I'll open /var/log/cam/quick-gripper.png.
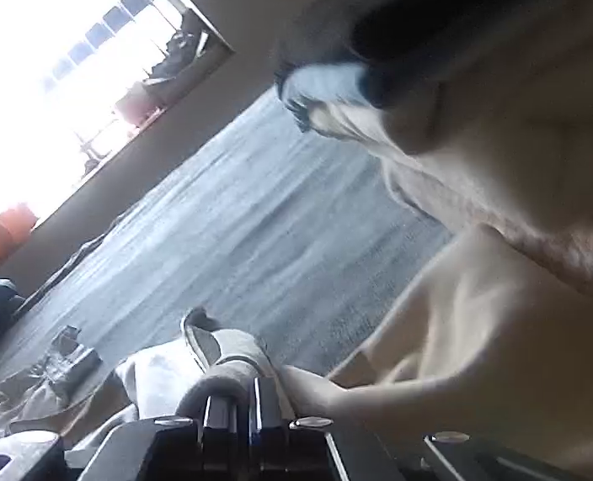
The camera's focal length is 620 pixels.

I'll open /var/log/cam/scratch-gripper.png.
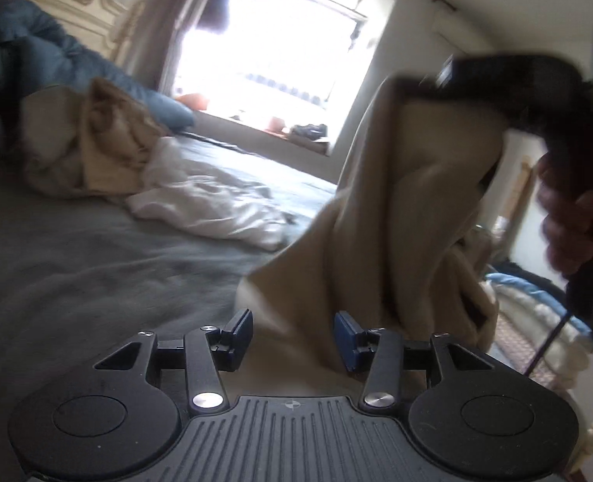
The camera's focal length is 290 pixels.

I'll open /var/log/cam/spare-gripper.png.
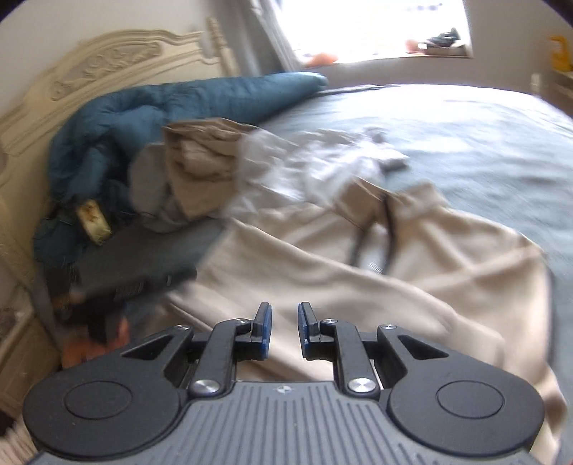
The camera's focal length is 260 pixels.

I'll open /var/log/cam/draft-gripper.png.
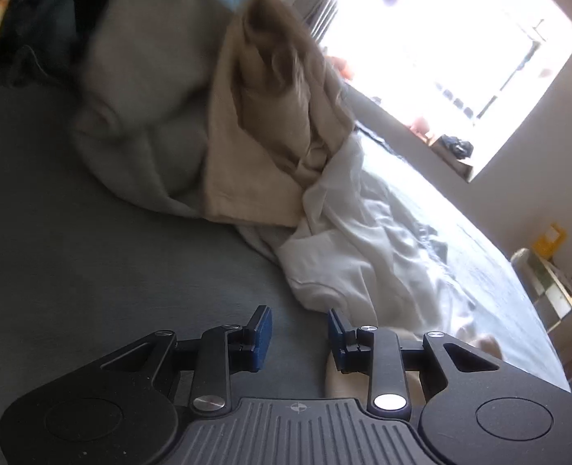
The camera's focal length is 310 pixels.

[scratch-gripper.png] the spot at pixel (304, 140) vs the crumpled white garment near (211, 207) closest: The crumpled white garment near (211, 207).
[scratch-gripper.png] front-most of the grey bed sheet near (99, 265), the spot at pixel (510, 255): The grey bed sheet near (99, 265).
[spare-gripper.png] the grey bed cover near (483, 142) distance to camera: 0.48m.
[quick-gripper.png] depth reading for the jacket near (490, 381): 0.21m.
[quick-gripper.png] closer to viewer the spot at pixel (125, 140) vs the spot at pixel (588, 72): The spot at pixel (588, 72).
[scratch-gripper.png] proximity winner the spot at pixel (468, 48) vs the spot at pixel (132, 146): The spot at pixel (132, 146).
